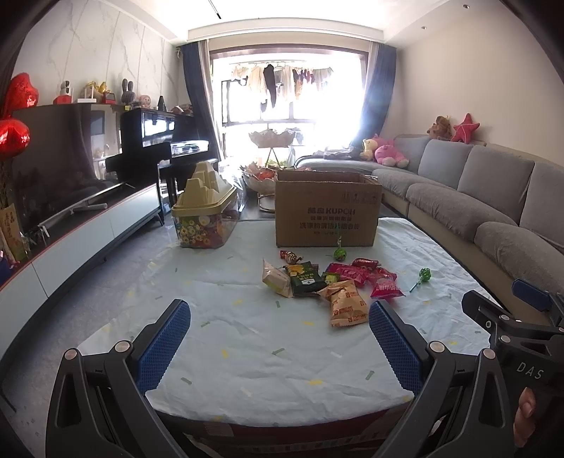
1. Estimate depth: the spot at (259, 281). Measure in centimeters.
It's about 37.4 cm away.
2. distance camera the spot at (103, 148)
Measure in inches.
Looks like 53.0 in.
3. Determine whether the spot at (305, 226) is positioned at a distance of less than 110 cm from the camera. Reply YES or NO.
YES
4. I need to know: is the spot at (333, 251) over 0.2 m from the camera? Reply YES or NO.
YES
